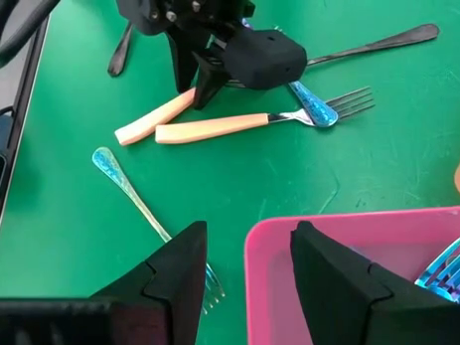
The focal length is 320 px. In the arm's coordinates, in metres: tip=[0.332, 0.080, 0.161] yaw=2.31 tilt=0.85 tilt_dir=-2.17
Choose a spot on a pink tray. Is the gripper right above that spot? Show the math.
Pink tray: pixel (364, 234)
Spot straight below the gripper: (284, 295)
Gap right in the image ≈ 0.060 m
Gap up in the image ≈ 0.035 m
Image right, in the arm's axes = (cos(yaw), sin(yaw)) = (cos(2.31), sin(2.31)) = (-0.674, 0.739)
Image up, in the arm's axes = (-sin(yaw), cos(yaw)) = (-0.739, -0.674)
Move = gap right * image right + gap up * image up = 0.060 * (-0.674, 0.739) + 0.035 * (-0.739, -0.674) = (-0.066, 0.021) m
Target = tip + move = (0.332, 0.080) + (-0.066, 0.021) = (0.266, 0.101) m
Distance to move = sqrt((-0.066)^2 + 0.021^2) = 0.069 m
Lined up (within 0.02 m)? 0.069 >= 0.02, so no
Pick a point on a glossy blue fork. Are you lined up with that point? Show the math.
Glossy blue fork: pixel (140, 208)
Spot straight below the gripper: (284, 295)
Gap right in the image ≈ -0.126 m
Gap up in the image ≈ 0.080 m
Image right, in the arm's axes = (cos(yaw), sin(yaw)) = (cos(2.31), sin(2.31)) = (-0.674, 0.739)
Image up, in the arm's axes = (-sin(yaw), cos(yaw)) = (-0.739, -0.674)
Move = gap right * image right + gap up * image up = -0.126 * (-0.674, 0.739) + 0.080 * (-0.739, -0.674) = (0.026, -0.147) m
Target = tip + move = (0.332, 0.080) + (0.026, -0.147) = (0.358, -0.067) m
Distance to move = sqrt(0.026^2 + (-0.147)^2) = 0.149 m
Lined up (within 0.02 m)? 0.149 >= 0.02, so no
